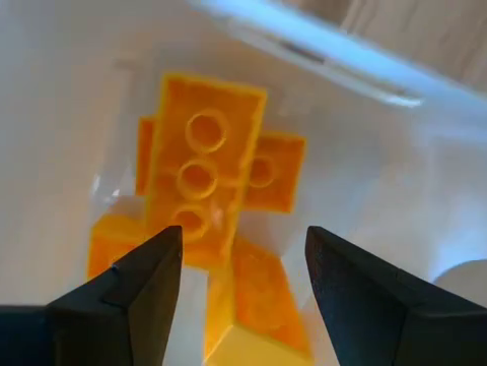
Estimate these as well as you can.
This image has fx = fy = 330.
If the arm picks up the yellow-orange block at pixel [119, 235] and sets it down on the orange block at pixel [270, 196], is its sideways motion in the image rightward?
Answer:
yes
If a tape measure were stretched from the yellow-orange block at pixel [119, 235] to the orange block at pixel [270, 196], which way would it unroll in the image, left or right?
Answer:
right
